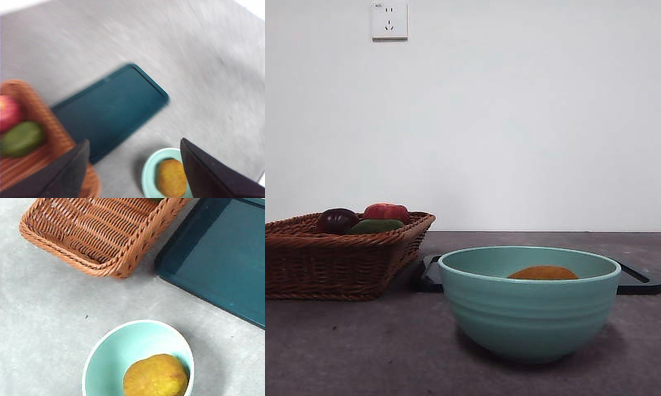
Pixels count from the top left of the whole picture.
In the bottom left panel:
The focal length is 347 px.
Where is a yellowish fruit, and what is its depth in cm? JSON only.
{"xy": [155, 381], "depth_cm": 35.3}
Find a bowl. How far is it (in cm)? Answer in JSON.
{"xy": [103, 374], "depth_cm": 38.3}
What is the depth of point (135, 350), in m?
0.409
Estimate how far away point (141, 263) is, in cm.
48.3
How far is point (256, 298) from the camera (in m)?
0.409
